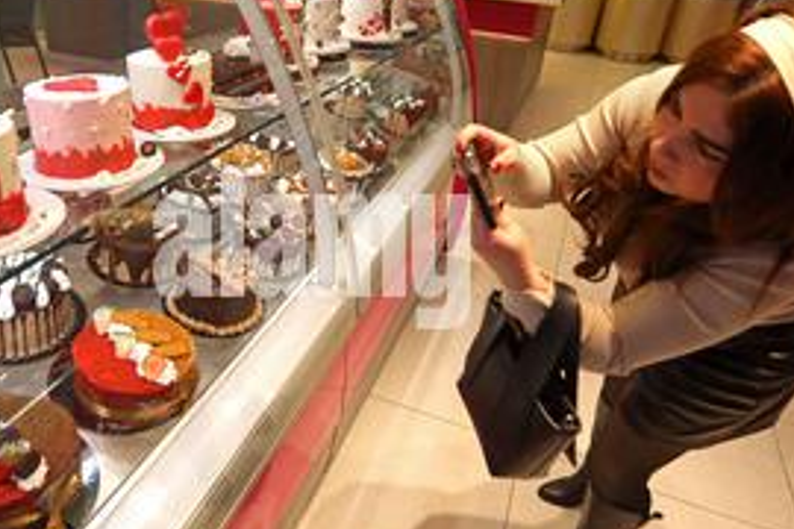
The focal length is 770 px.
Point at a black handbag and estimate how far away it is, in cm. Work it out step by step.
Pixel: (524, 386)
Edges: (516, 477), (557, 283)
Span in pixels = sqrt((557 - 516)**2 + (477 - 283)**2) = 198 px
Actual span ~ 27.2 cm
Depth = focal length * actual span / span in pixels = 770 * 27.2 / 198 = 105.8 cm
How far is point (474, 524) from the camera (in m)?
1.671
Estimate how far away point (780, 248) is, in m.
0.925
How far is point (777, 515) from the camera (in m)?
1.750
